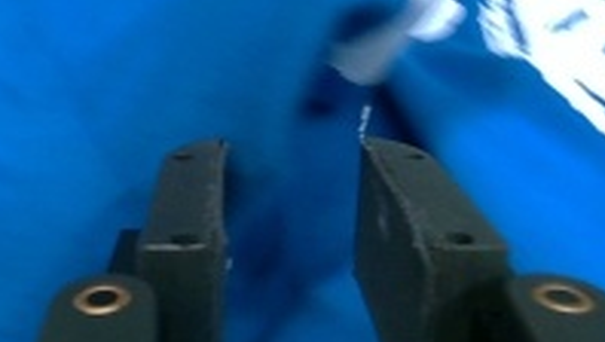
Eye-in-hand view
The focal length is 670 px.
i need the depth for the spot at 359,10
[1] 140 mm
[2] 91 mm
[1]
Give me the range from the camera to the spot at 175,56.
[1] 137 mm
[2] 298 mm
[1]
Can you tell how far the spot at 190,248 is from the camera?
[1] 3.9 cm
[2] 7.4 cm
[2]
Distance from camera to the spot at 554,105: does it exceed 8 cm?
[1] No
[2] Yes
[2]
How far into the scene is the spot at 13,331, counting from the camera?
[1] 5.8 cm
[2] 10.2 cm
[2]
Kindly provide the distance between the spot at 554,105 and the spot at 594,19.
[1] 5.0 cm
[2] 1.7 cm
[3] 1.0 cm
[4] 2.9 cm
[4]
